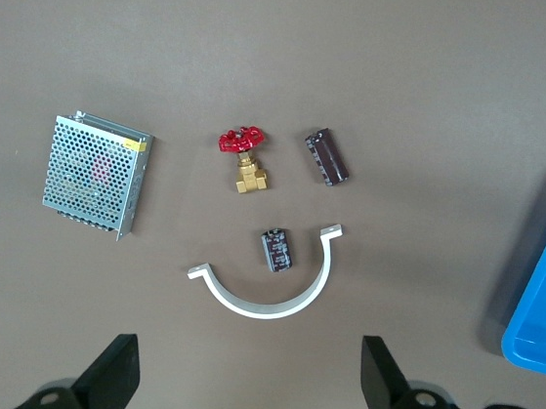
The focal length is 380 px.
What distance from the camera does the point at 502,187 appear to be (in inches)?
17.62

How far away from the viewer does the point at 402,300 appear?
0.488 m

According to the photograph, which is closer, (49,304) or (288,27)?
(288,27)

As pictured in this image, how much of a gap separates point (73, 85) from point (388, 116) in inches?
14.73

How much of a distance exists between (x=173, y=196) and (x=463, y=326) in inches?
16.25

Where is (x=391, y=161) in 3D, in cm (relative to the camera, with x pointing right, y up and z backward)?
(14.0, 5.1, -45.0)

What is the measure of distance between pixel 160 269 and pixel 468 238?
395 millimetres

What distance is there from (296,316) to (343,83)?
301mm

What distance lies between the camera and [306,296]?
477 mm

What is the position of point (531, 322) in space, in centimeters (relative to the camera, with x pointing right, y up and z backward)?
(33.4, -15.3, -48.0)

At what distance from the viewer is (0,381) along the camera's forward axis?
0.557 metres

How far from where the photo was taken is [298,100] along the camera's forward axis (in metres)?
0.441

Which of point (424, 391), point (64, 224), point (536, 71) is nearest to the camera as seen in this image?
point (424, 391)

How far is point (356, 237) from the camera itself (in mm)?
473

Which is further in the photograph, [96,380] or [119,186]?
[119,186]

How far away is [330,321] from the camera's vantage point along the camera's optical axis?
50.1 cm

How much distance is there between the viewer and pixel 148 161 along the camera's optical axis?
46.9 centimetres

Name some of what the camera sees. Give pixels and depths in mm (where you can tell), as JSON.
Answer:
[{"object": "grey mesh box", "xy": [94, 175]}, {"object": "little capacitor", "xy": [277, 248], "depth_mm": 454}]
